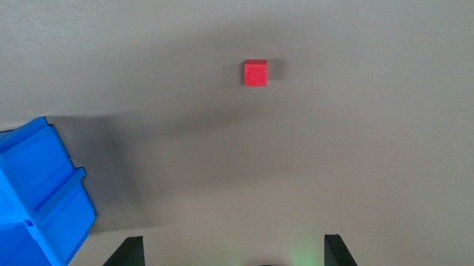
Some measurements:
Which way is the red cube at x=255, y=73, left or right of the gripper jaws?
right
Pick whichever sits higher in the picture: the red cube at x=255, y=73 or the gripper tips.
the red cube at x=255, y=73
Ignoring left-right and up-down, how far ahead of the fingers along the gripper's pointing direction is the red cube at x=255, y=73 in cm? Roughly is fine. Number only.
33
